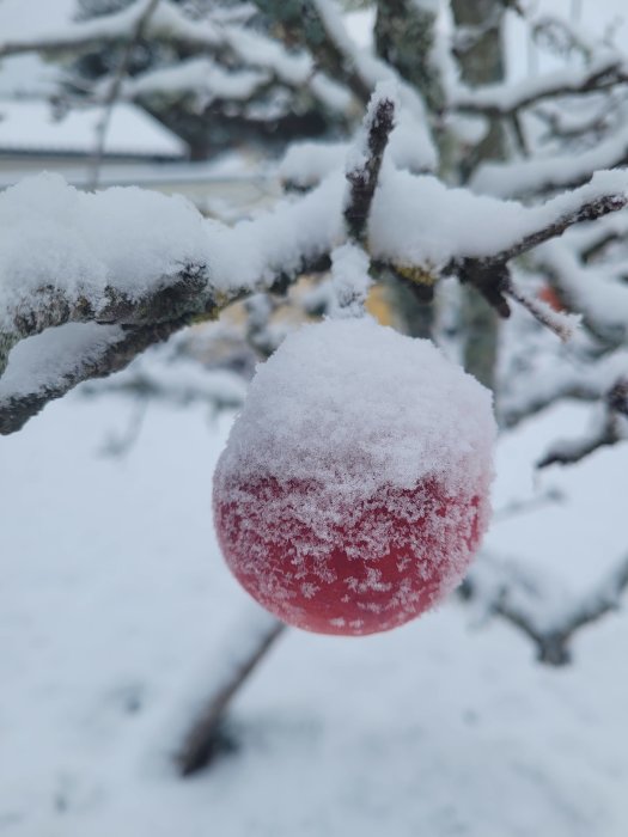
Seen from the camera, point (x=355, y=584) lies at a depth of 8.7 in.
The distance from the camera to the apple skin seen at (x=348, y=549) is 8.5 in.
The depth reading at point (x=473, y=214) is 9.0 in.
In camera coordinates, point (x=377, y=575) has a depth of 8.7 in.
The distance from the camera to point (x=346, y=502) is 8.4 in.
